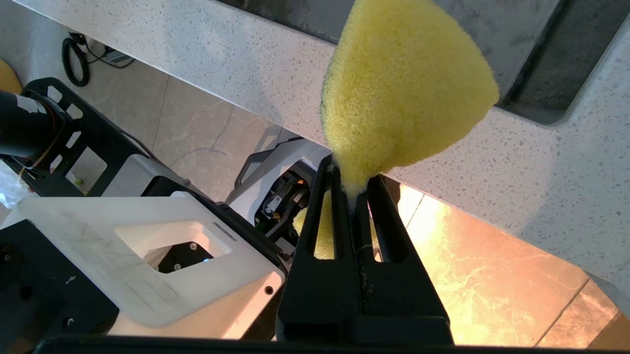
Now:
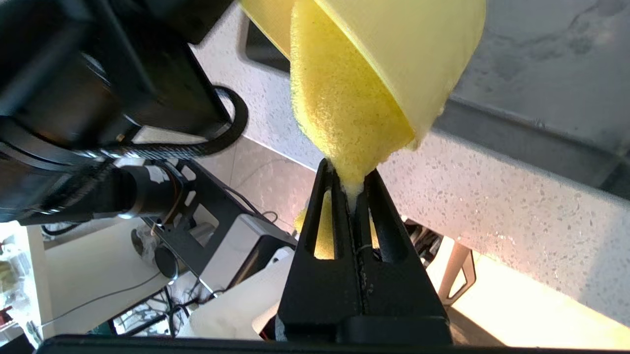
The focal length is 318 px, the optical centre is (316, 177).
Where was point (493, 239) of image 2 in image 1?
hidden
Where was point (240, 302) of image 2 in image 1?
[104, 209]
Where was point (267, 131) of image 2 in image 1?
[165, 51]
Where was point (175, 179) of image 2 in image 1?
[54, 114]
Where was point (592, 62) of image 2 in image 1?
[478, 23]
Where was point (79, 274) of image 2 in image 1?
out of view
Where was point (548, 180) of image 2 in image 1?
hidden
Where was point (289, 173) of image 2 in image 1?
[213, 163]
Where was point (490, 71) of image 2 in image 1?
hidden
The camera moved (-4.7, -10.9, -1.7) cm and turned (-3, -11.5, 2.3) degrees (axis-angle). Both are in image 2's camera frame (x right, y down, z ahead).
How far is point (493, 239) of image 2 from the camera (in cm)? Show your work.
Match in image 1: hidden, so can't triangulate
Estimated depth ≈ 31.8 cm
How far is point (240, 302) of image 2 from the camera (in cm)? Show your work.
Match in image 1: (104, 209)
Lens distortion: small
Without the rotation = (104, 209) rotated by (3, 11.5, -2.3) degrees = (188, 196)
Shift in y = 196 - 302 = -106 px
Pixels from centre = 196 - 177 = 19 px
Depth = (focal length · move down - pixels from centre · move ahead) / shift = (318 · (-10.9) - 19 · (-1.7)) / (-106) = (-3466.2 - (-32.3)) / (-106) = -3433.9 / (-106) = 32.4 cm
